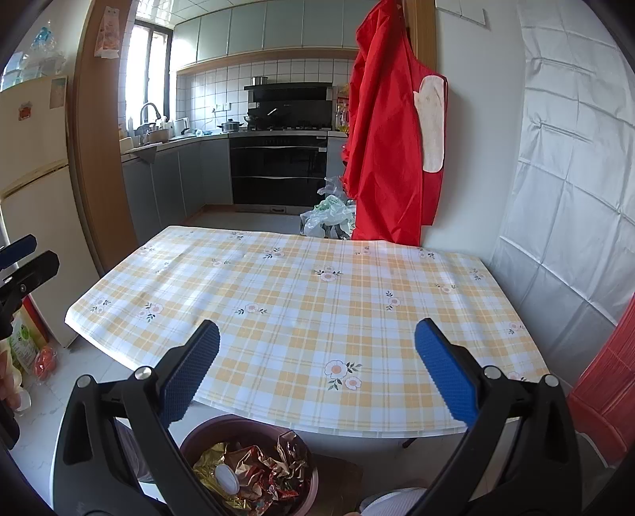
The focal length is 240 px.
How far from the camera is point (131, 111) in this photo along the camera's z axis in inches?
60.86

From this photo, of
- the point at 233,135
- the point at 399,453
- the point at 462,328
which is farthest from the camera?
the point at 233,135

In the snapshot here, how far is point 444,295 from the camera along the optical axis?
55.9 cm

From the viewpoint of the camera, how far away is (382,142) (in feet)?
2.046

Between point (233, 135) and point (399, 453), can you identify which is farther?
point (233, 135)

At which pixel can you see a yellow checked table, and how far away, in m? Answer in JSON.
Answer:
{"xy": [300, 293], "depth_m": 0.562}

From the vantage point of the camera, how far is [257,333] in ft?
1.471

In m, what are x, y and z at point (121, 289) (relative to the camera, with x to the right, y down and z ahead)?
(-0.551, 0.098, 0.515)

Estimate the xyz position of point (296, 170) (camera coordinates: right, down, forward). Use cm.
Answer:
(-19.5, -74.1, 208.3)

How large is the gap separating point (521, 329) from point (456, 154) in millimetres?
525

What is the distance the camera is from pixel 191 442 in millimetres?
315

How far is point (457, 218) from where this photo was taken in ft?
2.313

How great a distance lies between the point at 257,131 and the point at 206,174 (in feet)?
2.189

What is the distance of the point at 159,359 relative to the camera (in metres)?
0.360

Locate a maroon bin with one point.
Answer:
(309, 498)

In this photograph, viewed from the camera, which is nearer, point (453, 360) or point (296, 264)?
point (453, 360)

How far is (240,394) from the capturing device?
0.331m

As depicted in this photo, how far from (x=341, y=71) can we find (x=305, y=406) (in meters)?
2.729

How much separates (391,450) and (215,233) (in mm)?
978
